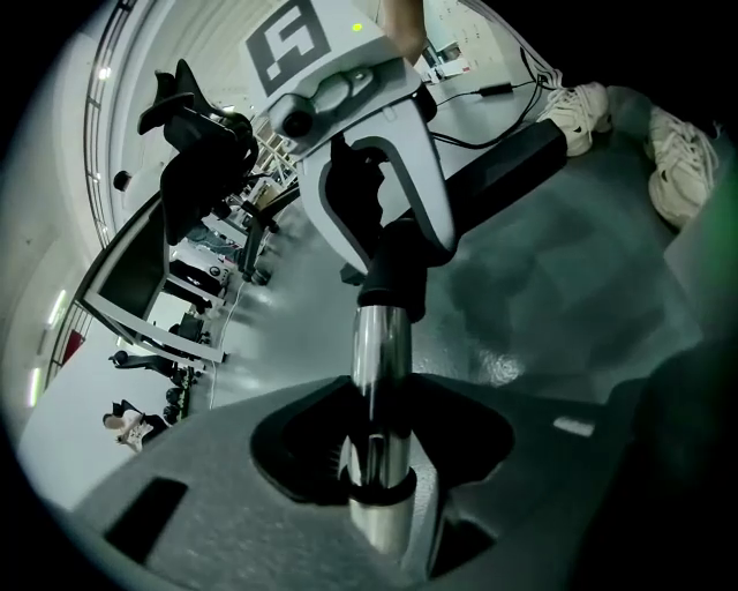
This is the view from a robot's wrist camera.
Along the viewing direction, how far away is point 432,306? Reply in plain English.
Looks like 20.6 centimeters.
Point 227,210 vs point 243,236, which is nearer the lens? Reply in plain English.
Point 227,210, I think.
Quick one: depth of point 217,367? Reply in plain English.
Its depth is about 68.8 centimeters.
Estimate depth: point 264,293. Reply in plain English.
The depth is 59.2 centimeters.
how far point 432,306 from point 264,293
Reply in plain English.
Best guess: 61.7 centimeters.
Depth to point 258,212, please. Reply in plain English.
It's about 70.2 centimeters away.
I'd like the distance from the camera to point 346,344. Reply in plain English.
I'd say 25.6 centimeters.
